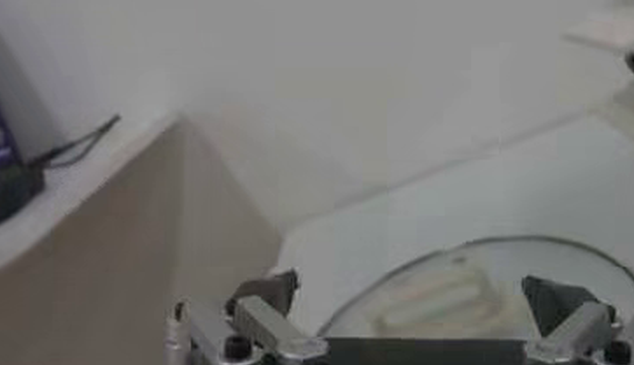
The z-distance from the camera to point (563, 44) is 63 cm.
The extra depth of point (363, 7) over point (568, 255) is 20 cm.
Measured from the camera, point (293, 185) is 77 cm away.
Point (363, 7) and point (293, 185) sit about 25 cm from each other.
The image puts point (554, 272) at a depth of 44 cm.
